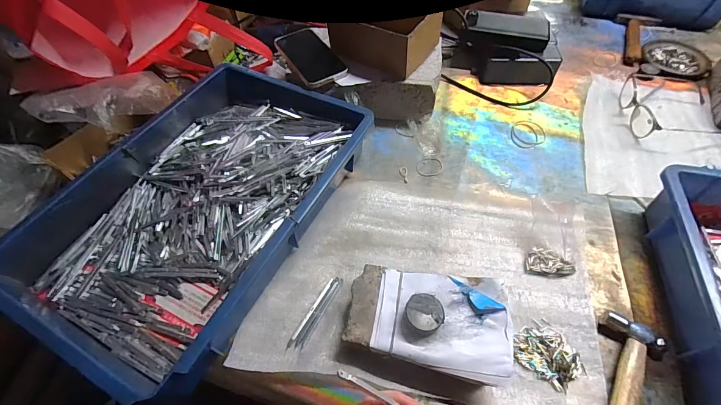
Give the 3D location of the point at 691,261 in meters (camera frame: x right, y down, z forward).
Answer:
(0.344, 0.062, 0.357)

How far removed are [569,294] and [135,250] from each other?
536 millimetres

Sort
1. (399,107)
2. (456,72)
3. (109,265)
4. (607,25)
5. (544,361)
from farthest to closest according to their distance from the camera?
(607,25) > (456,72) > (399,107) > (109,265) > (544,361)

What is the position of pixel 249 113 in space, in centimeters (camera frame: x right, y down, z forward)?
(-17.4, -13.9, 53.9)

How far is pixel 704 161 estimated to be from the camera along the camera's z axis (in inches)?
19.60

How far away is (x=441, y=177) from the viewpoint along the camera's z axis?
0.52 meters

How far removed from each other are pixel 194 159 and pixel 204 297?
19.9 centimetres

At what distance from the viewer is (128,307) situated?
398mm

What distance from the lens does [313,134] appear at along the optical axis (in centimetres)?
50.9

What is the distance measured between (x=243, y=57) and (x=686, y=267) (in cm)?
75.2

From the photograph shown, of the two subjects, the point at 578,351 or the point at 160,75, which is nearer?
the point at 578,351

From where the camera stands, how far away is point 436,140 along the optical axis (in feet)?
1.77

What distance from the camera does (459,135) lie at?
0.56m

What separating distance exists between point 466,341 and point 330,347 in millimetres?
145

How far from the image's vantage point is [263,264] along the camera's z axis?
37.3cm

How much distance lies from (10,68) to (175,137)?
27.9cm

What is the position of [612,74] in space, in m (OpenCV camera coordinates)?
(0.450, -0.228, 0.613)

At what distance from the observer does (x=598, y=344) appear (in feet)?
1.24

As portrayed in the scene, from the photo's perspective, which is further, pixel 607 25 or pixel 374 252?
pixel 607 25

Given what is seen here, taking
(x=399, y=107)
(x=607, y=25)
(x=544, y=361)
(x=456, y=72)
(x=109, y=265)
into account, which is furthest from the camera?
(x=607, y=25)

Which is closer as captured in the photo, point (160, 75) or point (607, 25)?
point (160, 75)

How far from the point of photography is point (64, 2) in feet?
1.42

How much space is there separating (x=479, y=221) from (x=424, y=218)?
0.241 feet
